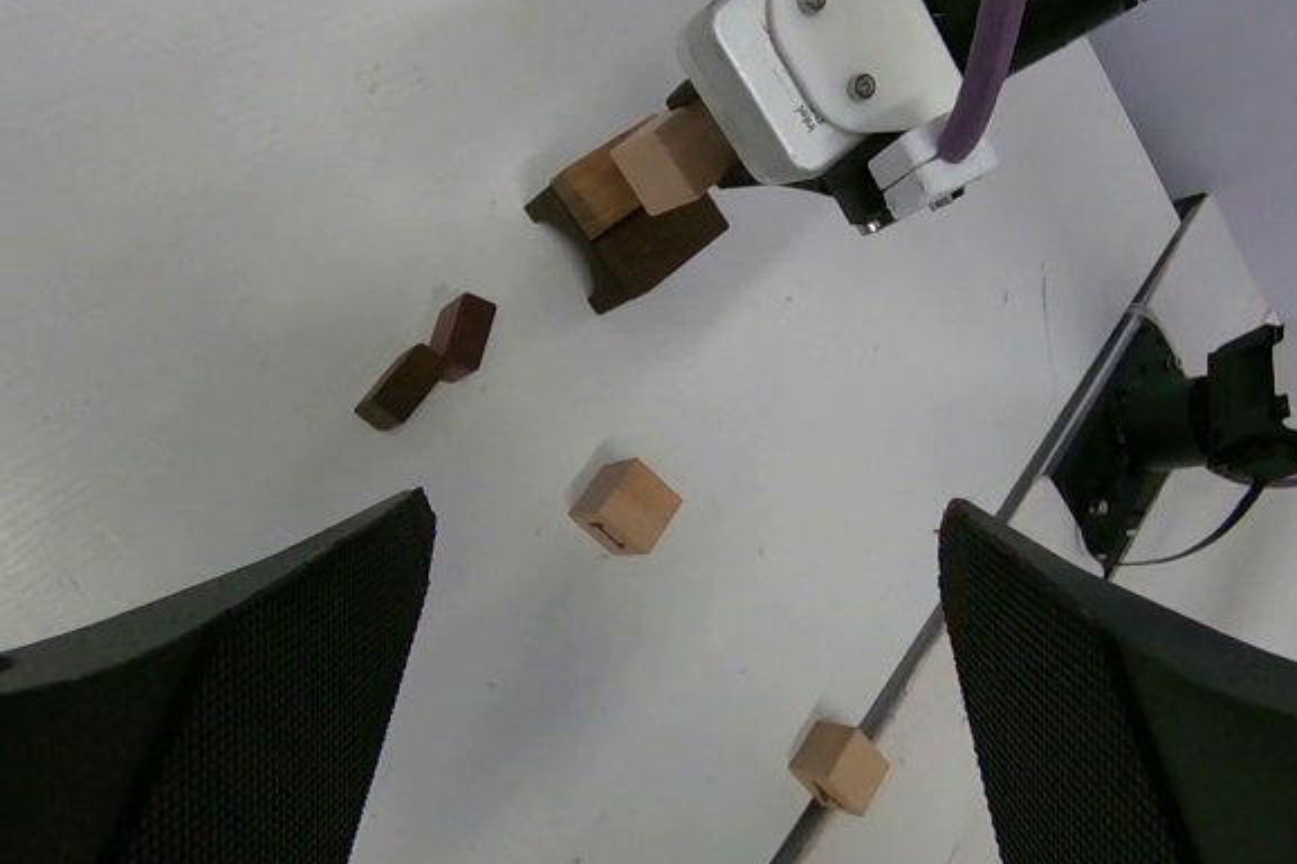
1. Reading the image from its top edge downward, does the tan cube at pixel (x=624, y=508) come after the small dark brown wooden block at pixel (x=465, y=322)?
yes
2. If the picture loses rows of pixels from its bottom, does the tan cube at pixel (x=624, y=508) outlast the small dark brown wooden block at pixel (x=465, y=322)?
no
